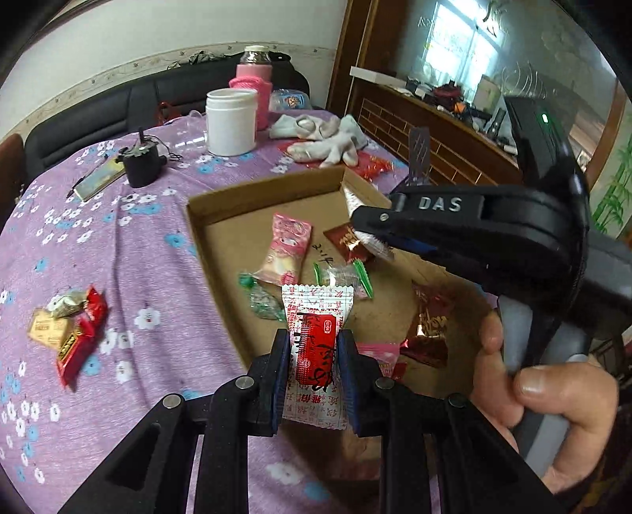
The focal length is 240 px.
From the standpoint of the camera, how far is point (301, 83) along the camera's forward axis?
116.0cm

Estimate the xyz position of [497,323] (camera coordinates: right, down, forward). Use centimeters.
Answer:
(8.5, 2.3, 8.6)

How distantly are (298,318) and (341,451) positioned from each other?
10.3cm

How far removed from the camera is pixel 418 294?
19.3 cm

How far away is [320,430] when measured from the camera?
0.144 metres

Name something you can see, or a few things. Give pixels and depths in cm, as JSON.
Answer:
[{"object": "pink packet", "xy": [286, 248], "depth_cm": 21.3}, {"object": "white-and-red snack packet", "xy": [316, 304], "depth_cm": 12.2}, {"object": "shallow cardboard box", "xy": [260, 185], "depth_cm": 25.1}, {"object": "white jar", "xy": [231, 120], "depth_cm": 29.9}, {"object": "pink-sleeved bottle", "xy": [254, 79], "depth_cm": 32.9}, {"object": "dark red packet", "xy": [345, 239], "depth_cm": 23.0}]

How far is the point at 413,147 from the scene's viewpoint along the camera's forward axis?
0.238 meters

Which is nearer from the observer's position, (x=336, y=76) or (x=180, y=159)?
(x=180, y=159)

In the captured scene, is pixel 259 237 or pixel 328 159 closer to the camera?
pixel 259 237

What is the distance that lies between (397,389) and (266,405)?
0.045 metres

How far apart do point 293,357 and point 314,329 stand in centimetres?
1.7

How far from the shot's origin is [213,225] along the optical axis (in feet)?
0.808

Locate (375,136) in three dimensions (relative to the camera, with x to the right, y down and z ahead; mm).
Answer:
(317, -683, 1053)

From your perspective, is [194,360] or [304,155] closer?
[194,360]

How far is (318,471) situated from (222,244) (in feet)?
0.718

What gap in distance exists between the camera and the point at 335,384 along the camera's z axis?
11.2 cm

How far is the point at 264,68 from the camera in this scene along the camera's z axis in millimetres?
326

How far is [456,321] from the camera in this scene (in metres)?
0.216
